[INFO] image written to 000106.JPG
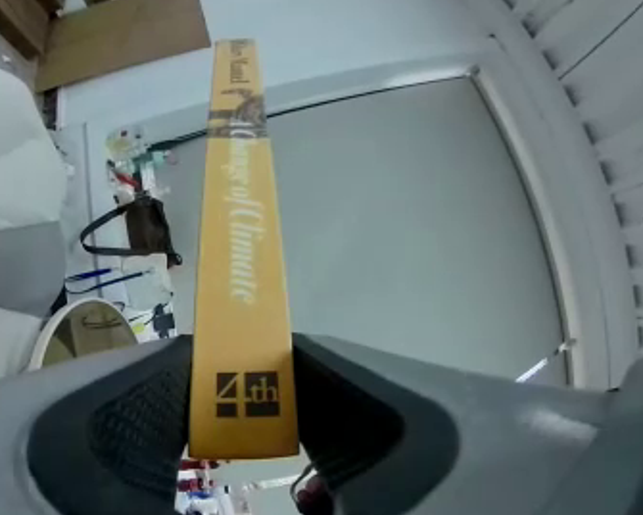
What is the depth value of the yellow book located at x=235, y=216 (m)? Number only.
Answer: 0.116
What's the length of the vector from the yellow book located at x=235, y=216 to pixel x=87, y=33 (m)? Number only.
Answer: 1.764
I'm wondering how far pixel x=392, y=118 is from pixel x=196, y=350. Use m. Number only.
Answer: 1.695
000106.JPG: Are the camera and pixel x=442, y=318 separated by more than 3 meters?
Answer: No
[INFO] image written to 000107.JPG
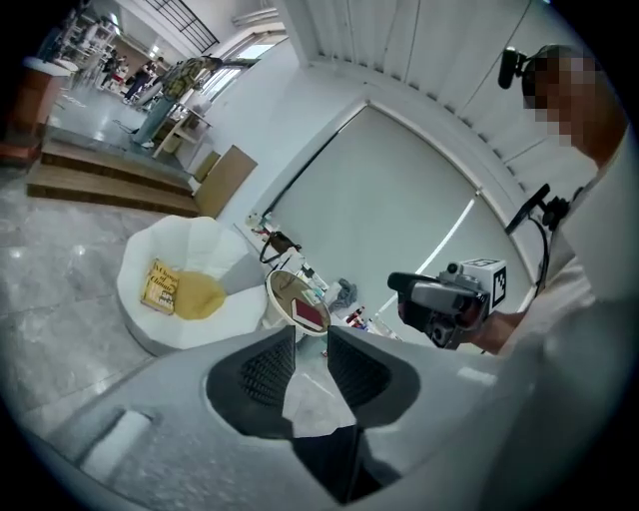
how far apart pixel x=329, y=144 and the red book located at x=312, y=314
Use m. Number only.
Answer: 1.884
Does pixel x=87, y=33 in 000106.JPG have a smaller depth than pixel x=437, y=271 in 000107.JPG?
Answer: Yes
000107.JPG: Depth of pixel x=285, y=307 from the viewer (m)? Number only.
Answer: 0.861
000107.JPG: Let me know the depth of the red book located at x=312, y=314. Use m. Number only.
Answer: 0.965
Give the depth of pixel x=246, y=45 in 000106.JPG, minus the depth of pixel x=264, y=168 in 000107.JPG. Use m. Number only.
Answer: -1.388
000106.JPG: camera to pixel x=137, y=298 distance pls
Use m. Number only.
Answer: 1.059
